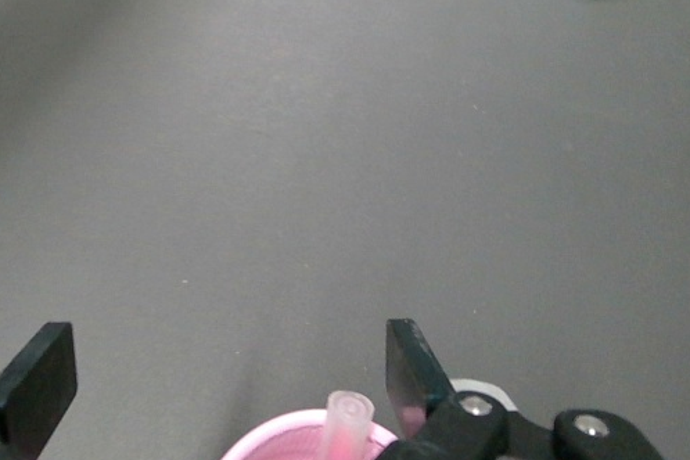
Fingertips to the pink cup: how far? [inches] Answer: The pink cup sits 4.4 inches from the gripper's fingertips.
